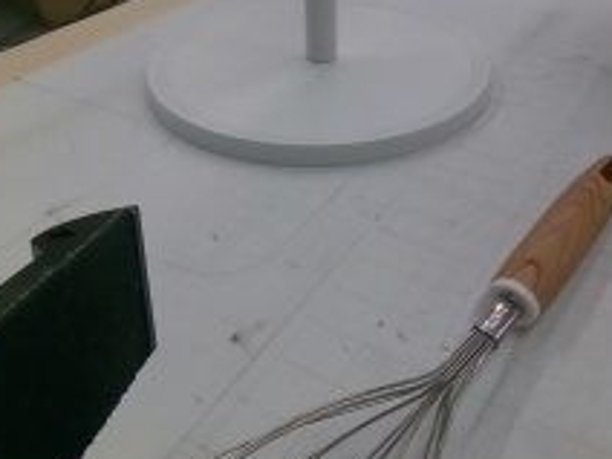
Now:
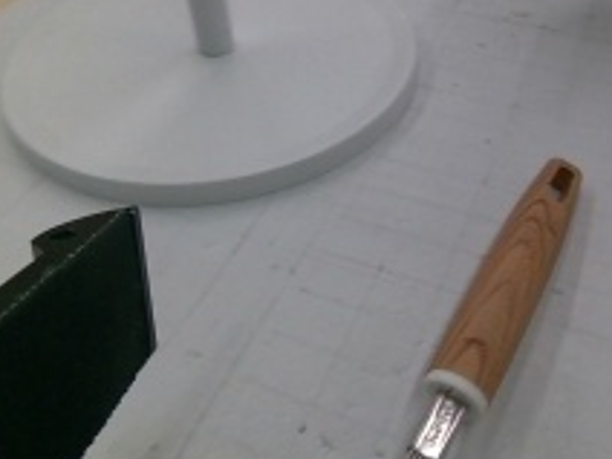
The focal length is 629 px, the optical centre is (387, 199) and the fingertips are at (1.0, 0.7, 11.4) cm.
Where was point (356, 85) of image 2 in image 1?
[439, 91]
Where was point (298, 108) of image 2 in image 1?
[390, 103]
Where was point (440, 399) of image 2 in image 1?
[500, 304]
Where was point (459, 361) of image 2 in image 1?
[518, 273]
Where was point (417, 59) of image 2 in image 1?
[490, 80]
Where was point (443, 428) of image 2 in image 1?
[500, 318]
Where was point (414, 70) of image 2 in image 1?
[487, 87]
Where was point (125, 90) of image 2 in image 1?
[247, 80]
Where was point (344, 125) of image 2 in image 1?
[428, 117]
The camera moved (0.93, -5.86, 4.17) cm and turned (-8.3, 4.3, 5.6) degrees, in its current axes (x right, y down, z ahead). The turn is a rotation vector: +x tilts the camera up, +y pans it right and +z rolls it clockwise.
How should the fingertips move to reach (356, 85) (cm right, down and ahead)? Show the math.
In image 1: (439, 91)
Lens distortion: small
With the camera's turn undone = (439, 91) rotated by (8.3, -4.3, -5.6) degrees = (377, -8)
Parallax in y = -8 - 85 = -93 px
Pixels from centre = -8 - 199 = -207 px
Depth = (focal length * move down - pixels from centre * move ahead) / parallax = (629 * (-5.86) - (-207) * 4.17) / (-93) = (-3685.94 - (-863.19)) / (-93) = -2822.75 / (-93) = 30.4 cm
Right of the camera = (x - centre x) * depth / focal length = (356 - 387) * 30.4 / 629 = -1.5 cm
Down from the camera = (y - centre y) * depth / focal length = (85 - 199) * 30.4 / 629 = -5.5 cm
Offset = (right, down, depth) - fingertips = (-1.5, -5.5, 30.4) - (1.0, 0.7, 11.4) = (-2.5, -6.2, 19.0) cm
Would closing now pinch that exact spot? no
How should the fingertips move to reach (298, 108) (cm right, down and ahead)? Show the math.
In image 1: (390, 103)
Lens distortion: small
With the camera's turn undone = (390, 103) rotated by (8.3, -4.3, -5.6) degrees = (328, 9)
Parallax in y = 9 - 108 = -99 px
Pixels from centre = 9 - 199 = -190 px
Depth = (focal length * move down - pixels from centre * move ahead) / parallax = (629 * (-5.86) - (-190) * 4.17) / (-99) = (-3685.94 - (-792.3)) / (-99) = -2893.64 / (-99) = 29.2 cm
Right of the camera = (x - centre x) * depth / focal length = (298 - 387) * 29.2 / 629 = -4.1 cm
Down from the camera = (y - centre y) * depth / focal length = (108 - 199) * 29.2 / 629 = -4.2 cm
Offset = (right, down, depth) - fingertips = (-4.1, -4.2, 29.2) - (1.0, 0.7, 11.4) = (-5.1, -4.9, 17.8) cm
Would closing now pinch that exact spot? no
